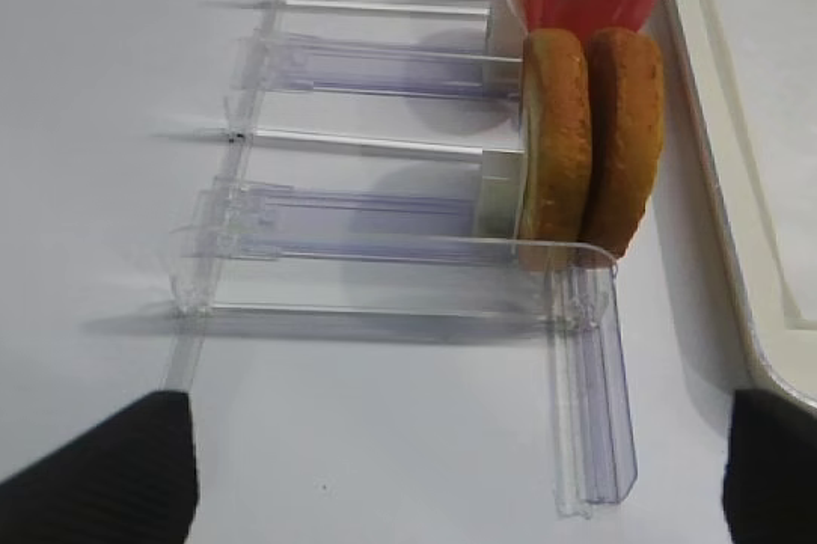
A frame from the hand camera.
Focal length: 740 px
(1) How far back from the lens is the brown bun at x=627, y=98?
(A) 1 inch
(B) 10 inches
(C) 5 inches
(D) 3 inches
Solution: (B)
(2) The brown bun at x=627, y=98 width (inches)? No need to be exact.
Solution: 1 inch.
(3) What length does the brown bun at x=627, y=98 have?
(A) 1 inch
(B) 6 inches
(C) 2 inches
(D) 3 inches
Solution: (D)
